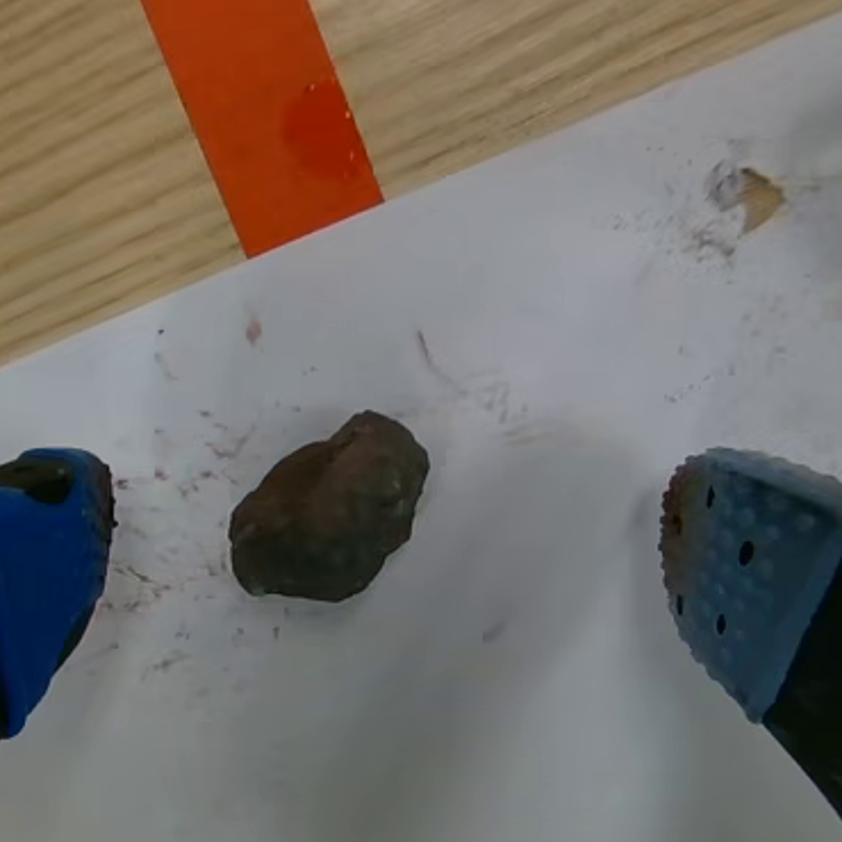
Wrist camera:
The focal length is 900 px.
How wide is the brown lumpy mineral at (328, 508), so I know how far to open the claw? Answer in centimeters. No need to be exact. Tell me briefly.
About 2 centimeters.
Looking at this picture, how long is the brown lumpy mineral at (328, 508)? Answer in centimeters. No need to be exact. Answer in a sentence.
I'd put the brown lumpy mineral at (328, 508) at 3 centimeters.
What distance separates the brown lumpy mineral at (328, 508) from the white paper at (483, 834)? Answer in centimeters. No need to be exact. Tell me briefly.
About 7 centimeters, straight-line.
Please report the distance between the lens and the orange tape strip at (244, 69). Answer in centimeters. No need to be exact. Tell me briefly.
Depth: 12 centimeters.
